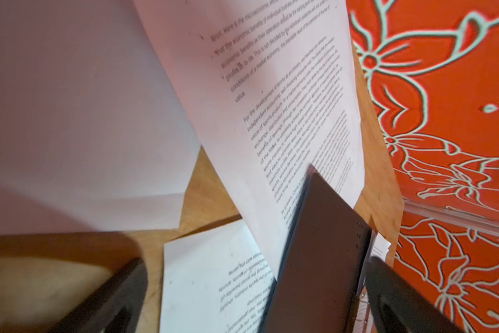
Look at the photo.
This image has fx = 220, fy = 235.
If I want the jaws centered on the paper seen at <219, 279> vertically in the wrist view, how far up or down do I go? Answer in a sentence.
Answer: In the gripper frame, the vertical correction needed to align with the paper seen at <219, 279> is 1.6in down.
Looking at the image, is the paper seen at <219, 279> situated on the gripper's left or right? Answer in a sentence.
Answer: The side of the gripper that the paper seen at <219, 279> is on is the left.
How far must the jaws travel forward to reach the level of the paper seen at <219, 279>? Answer in a sentence.
Answer: Projected onto the approach axis, the distance from the fingertips to the paper seen at <219, 279> comes to 0.9in.
